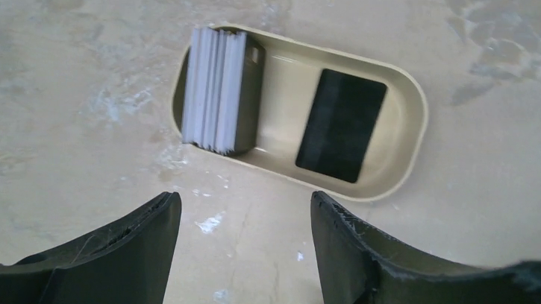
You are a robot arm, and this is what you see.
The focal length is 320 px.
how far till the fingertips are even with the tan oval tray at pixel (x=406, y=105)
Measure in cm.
11.8

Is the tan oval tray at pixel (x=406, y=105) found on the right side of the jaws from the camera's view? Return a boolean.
True

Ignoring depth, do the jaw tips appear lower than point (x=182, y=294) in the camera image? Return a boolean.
False

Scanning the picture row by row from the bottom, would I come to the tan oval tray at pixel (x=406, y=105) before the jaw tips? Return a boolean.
False

